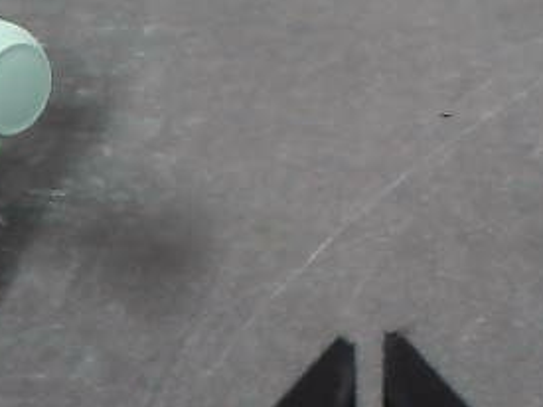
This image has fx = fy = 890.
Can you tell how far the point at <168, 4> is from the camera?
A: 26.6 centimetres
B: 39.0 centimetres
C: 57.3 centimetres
C
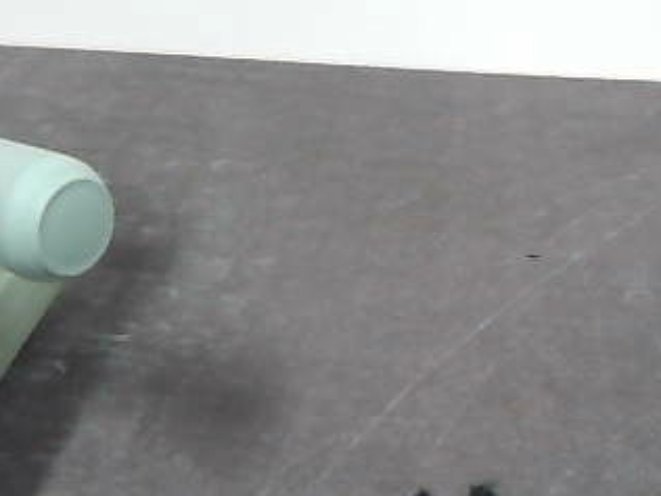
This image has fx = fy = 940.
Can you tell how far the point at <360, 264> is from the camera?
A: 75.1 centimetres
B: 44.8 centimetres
B
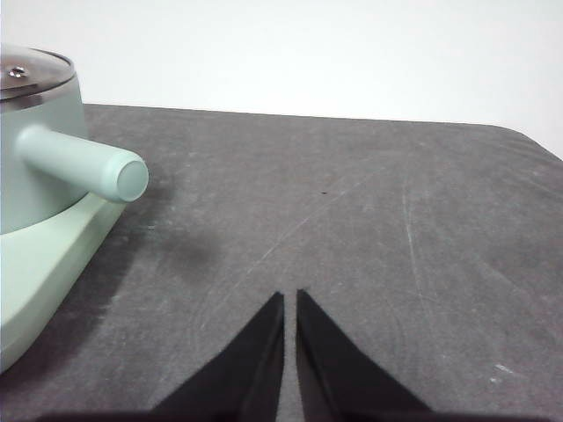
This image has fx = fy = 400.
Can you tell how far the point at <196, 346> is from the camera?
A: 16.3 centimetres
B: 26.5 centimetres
B
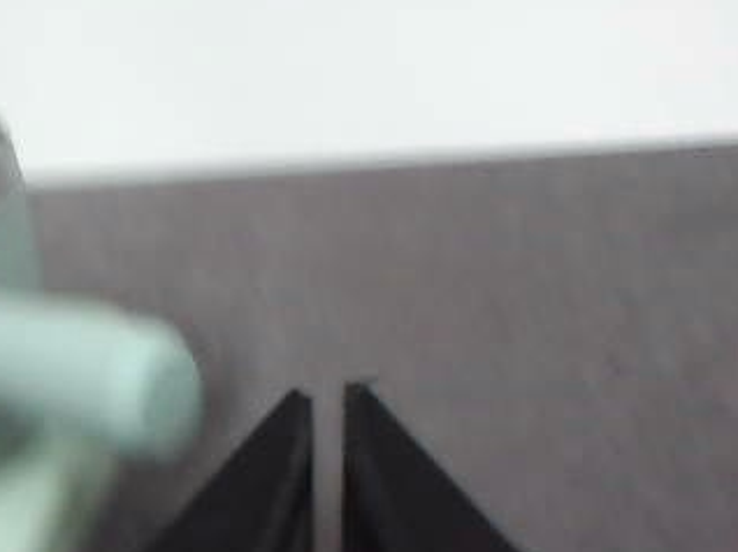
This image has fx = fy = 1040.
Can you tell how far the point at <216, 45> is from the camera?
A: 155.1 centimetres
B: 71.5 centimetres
B
